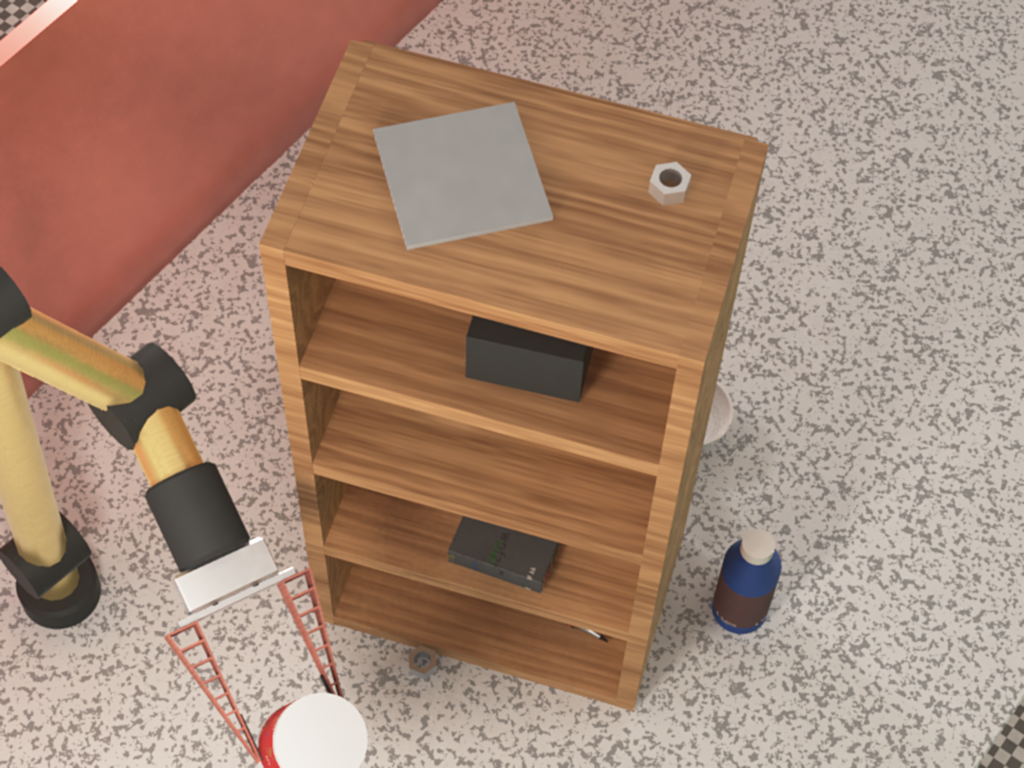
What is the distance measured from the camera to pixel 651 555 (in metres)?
1.56

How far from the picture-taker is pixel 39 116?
1.78 metres

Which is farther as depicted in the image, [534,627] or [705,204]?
[534,627]

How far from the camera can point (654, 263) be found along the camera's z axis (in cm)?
134.4

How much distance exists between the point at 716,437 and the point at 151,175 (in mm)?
633

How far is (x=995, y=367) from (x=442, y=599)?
636mm

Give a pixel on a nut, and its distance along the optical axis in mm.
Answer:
(426, 654), 1860 mm

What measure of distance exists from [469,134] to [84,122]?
1.955 feet

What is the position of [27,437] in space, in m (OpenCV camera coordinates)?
(-0.385, 0.043, 1.560)

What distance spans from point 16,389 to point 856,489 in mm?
874

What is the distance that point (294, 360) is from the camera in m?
1.47

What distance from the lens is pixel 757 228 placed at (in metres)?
2.13

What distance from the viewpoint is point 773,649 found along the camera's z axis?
6.167 ft

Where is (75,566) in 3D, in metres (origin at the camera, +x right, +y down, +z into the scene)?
(-0.404, 0.169, 1.814)

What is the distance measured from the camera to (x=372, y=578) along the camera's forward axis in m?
1.89

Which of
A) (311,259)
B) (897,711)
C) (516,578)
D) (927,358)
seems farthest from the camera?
(927,358)

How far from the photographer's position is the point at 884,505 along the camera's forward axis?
6.437ft

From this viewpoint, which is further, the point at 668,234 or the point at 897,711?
the point at 897,711
